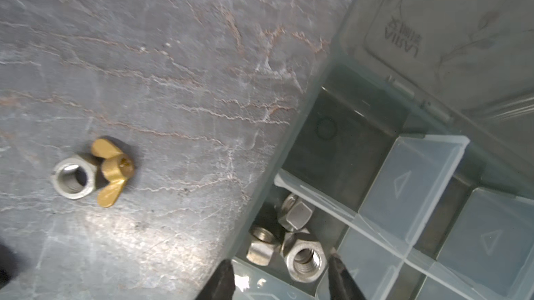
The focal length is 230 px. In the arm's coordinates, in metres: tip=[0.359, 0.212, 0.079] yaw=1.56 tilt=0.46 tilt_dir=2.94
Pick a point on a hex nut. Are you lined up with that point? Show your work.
Hex nut: pixel (303, 253)
Going straight down, the gripper lands at: (273, 221)
Error right in the picture ≈ 0.018 m
Error up in the picture ≈ -0.015 m
Picture right, in the arm's axes = (cos(yaw), sin(yaw)) = (cos(1.56), sin(1.56)) = (0.011, 1.000)
Picture up, in the arm's axes = (-sin(yaw), cos(yaw)) = (-1.000, 0.011)
Move = error right · picture right + error up · picture up = 0.018 · (0.011, 1.000) + (-0.015) · (-1.000, 0.011) = (0.015, 0.018) m
Target = tip + move = (0.359, 0.212) + (0.015, 0.018) = (0.374, 0.230) m
Distance to move = √(0.015² + 0.018²) = 0.023 m
Lined up (within 0.02 m)? 0.023 ≥ 0.02, so no
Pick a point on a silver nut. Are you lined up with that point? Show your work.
Silver nut: pixel (74, 176)
Going straight down, the gripper lands at: (273, 221)
Error right in the picture ≈ -0.128 m
Error up in the picture ≈ 0.030 m
Picture right, in the arm's axes = (cos(yaw), sin(yaw)) = (cos(1.56), sin(1.56)) = (0.011, 1.000)
Picture up, in the arm's axes = (-sin(yaw), cos(yaw)) = (-1.000, 0.011)
Move = error right · picture right + error up · picture up = -0.128 · (0.011, 1.000) + 0.030 · (-1.000, 0.011) = (-0.031, -0.128) m
Target = tip + move = (0.359, 0.212) + (-0.031, -0.128) = (0.328, 0.084) m
Distance to move = √((-0.031)² + (-0.128)²) = 0.132 m
Lined up (within 0.02 m)? 0.132 ≥ 0.02, so no
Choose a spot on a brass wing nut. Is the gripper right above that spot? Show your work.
Brass wing nut: pixel (117, 168)
Going straight down, the gripper lands at: (273, 221)
Error right in the picture ≈ -0.096 m
Error up in the picture ≈ 0.036 m
Picture right, in the arm's axes = (cos(yaw), sin(yaw)) = (cos(1.56), sin(1.56)) = (0.011, 1.000)
Picture up, in the arm's axes = (-sin(yaw), cos(yaw)) = (-1.000, 0.011)
Move = error right · picture right + error up · picture up = -0.096 · (0.011, 1.000) + 0.036 · (-1.000, 0.011) = (-0.037, -0.096) m
Target = tip + move = (0.359, 0.212) + (-0.037, -0.096) = (0.322, 0.116) m
Distance to move = √((-0.037)² + (-0.096)²) = 0.103 m
Lined up (within 0.02 m)? 0.103 ≥ 0.02, so no
